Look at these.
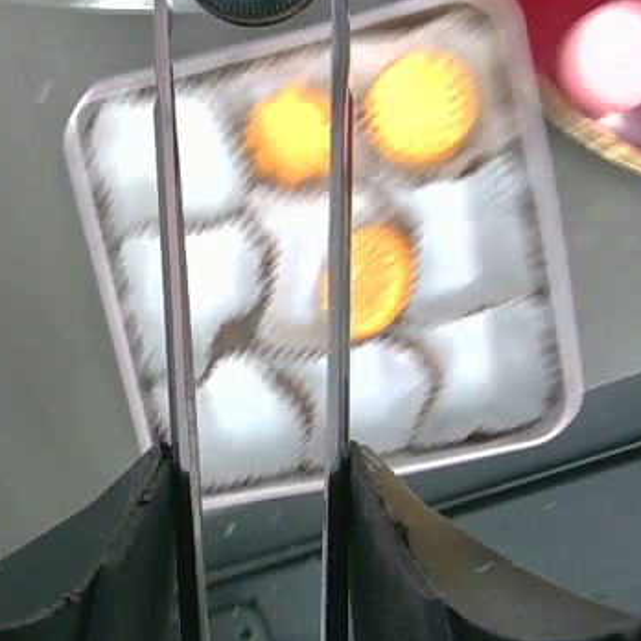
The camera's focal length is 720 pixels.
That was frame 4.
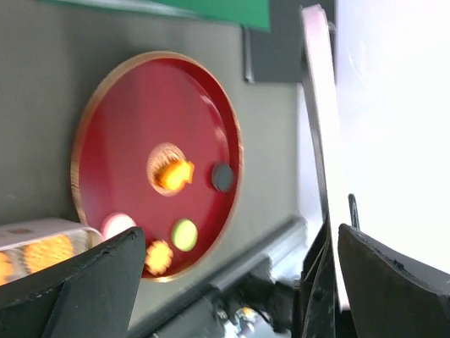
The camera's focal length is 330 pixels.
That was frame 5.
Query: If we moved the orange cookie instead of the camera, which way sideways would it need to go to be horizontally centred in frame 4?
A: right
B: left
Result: B
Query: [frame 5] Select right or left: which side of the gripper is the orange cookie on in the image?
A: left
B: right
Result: A
